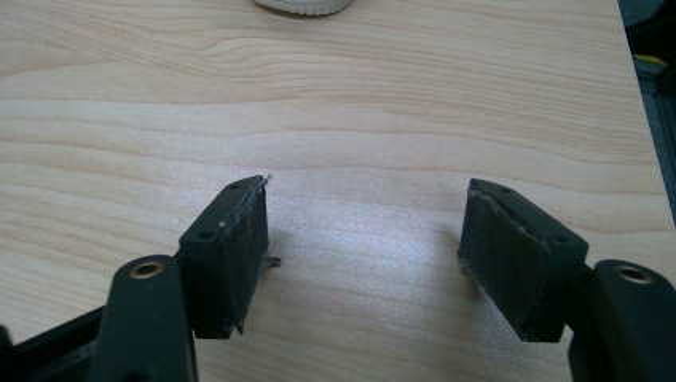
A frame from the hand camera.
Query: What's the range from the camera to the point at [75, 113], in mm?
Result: About 132 mm.
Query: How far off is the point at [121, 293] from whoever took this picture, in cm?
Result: About 5.5 cm.
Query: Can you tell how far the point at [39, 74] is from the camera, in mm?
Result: About 142 mm.
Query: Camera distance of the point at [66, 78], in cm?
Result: About 14.1 cm.
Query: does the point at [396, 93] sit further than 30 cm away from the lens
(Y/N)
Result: N.
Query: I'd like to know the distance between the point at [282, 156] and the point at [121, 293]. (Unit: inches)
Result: About 3.0 in.
